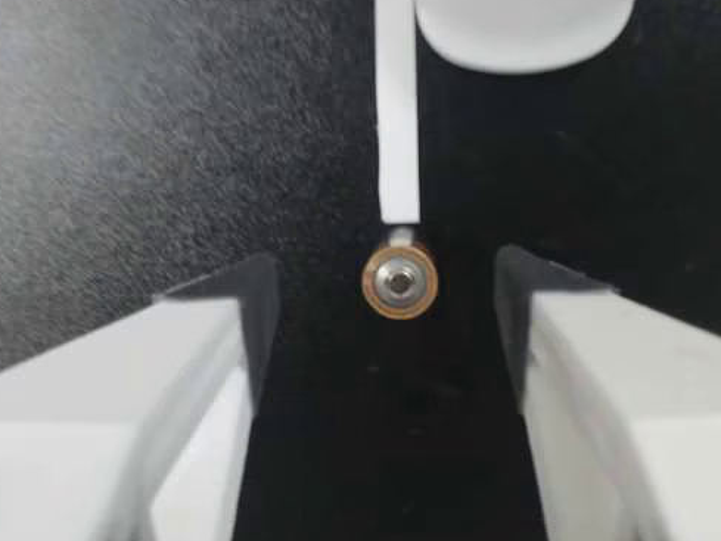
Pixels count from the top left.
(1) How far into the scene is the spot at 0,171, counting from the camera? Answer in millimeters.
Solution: Roughly 224 mm.
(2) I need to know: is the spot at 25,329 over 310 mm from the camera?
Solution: No.
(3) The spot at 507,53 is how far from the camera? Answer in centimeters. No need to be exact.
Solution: Roughly 21 cm.
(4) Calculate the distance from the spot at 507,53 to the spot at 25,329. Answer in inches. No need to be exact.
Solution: Roughly 5 in.
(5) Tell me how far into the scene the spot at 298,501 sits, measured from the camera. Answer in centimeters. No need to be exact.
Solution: Roughly 23 cm.
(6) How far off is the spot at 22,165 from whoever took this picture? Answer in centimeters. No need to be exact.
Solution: Roughly 22 cm.
